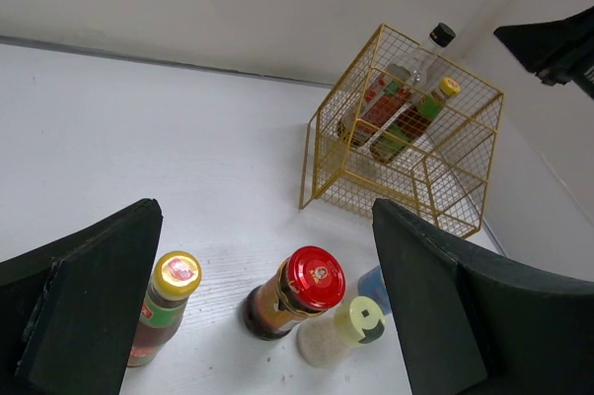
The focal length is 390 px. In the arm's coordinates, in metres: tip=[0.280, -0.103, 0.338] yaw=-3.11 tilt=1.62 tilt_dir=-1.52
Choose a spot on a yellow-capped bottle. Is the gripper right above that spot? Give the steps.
Yellow-capped bottle: at (165, 311)
Spot straight below the gripper: (129, 386)
Gap right in the picture ≈ -0.001 m
Gap up in the picture ≈ 0.022 m
Picture right, in the arm's axes = (cos(yaw), sin(yaw)) = (cos(-3.11), sin(-3.11)) = (-1.000, -0.032)
Picture up, in the arm's axes = (-sin(yaw), cos(yaw)) = (0.032, -1.000)
Move = gap right · picture right + gap up · picture up = -0.001 · (-1.000, -0.032) + 0.022 · (0.032, -1.000) = (0.002, -0.022) m
Target = tip + move = (0.280, -0.103) + (0.002, -0.022) = (0.282, -0.125) m
Distance to move = √(0.002² + (-0.022)²) = 0.022 m
Lined up (within 0.02 m)? 0.022 ≥ 0.02, so no
